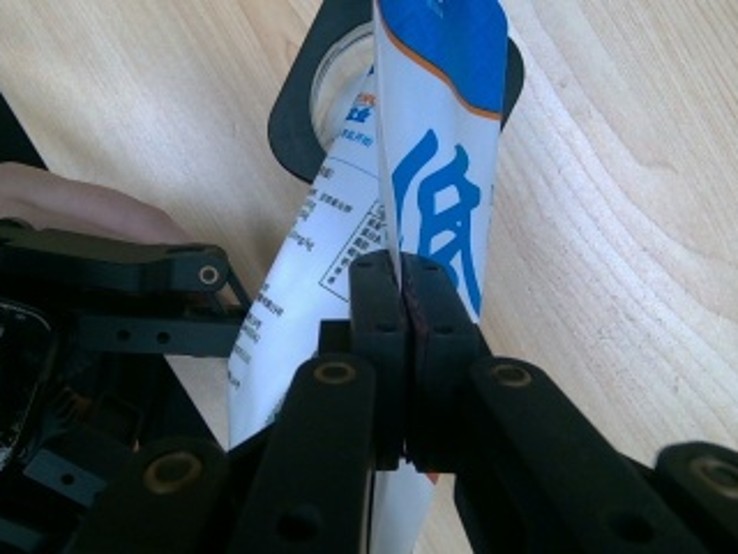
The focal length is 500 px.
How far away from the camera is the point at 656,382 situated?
10.00 inches

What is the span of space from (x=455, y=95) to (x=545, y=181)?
0.470ft

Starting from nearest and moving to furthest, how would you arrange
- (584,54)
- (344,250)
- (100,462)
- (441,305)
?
(441,305)
(344,250)
(100,462)
(584,54)

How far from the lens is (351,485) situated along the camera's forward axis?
5.2 centimetres

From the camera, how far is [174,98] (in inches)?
9.86

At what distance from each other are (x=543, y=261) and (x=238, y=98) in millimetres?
173

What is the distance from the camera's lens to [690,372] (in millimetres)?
253

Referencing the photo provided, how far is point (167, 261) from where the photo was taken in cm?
12.9

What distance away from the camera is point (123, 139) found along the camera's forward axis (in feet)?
0.827

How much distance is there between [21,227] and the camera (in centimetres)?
13.9

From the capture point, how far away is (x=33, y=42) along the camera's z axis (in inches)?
9.86

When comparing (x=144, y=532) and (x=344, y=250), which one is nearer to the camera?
(x=144, y=532)

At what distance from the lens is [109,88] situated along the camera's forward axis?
0.251m

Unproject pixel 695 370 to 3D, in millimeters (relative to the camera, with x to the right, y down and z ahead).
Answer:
(162, 46, 253)

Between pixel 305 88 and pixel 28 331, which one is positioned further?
pixel 305 88

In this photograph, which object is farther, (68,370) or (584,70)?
(584,70)

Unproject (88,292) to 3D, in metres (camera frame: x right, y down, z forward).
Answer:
(-0.074, 0.004, 0.130)

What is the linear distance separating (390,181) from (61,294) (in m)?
0.090

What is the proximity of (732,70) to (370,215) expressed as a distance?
9.01 inches

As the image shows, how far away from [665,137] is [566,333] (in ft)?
0.349

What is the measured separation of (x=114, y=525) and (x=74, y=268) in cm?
9.2

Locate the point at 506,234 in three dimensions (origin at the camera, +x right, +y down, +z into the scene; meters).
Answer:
(0.068, -0.021, 0.251)

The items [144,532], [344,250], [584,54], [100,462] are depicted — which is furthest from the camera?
[584,54]
